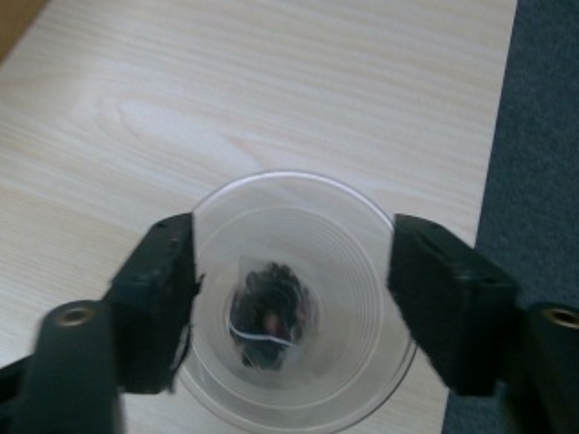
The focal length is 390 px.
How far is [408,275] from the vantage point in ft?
0.303

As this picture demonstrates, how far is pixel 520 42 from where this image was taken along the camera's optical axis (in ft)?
3.847

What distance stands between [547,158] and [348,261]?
108.6 centimetres

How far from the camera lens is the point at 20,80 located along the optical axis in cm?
22.5

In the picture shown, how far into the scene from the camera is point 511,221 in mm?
993

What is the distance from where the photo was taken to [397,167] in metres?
0.227

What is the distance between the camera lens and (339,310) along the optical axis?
0.604ft

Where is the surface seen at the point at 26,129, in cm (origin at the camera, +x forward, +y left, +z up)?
(21.5, 15.2, 5.1)

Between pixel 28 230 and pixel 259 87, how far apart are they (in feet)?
0.500

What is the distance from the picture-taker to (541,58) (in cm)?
115.8

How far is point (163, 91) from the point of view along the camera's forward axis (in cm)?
23.1

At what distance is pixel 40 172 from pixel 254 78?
0.135 metres

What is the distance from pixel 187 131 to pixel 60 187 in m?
0.076

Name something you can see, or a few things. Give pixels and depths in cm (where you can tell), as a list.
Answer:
- clear plastic cup (346, 235)
- dark tea bag (268, 313): 16.1 cm

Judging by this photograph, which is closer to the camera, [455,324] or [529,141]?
[455,324]

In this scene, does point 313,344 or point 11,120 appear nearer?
point 313,344

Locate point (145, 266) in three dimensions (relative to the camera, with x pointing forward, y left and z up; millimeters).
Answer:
(72, 27, -9)

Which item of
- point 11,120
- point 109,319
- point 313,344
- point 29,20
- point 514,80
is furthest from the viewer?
point 514,80
